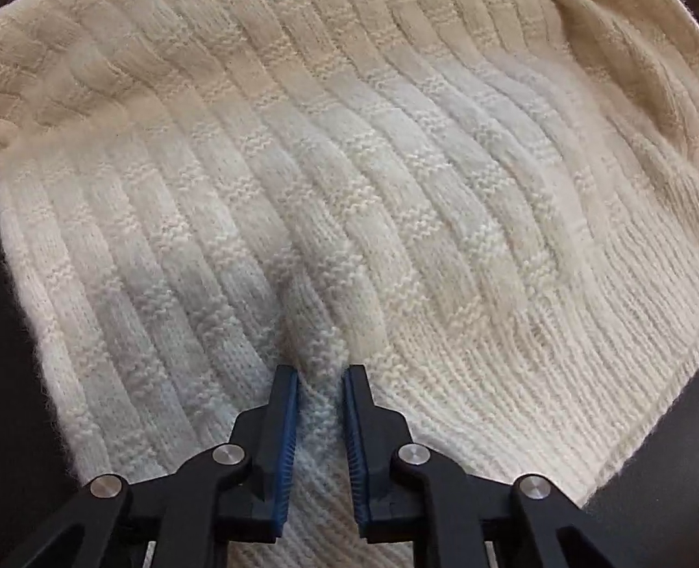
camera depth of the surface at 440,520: 6.0 centimetres
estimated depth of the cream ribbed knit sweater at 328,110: 14.6 centimetres
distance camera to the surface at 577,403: 12.7 centimetres
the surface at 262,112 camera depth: 14.6 centimetres
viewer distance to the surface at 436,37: 15.7 centimetres
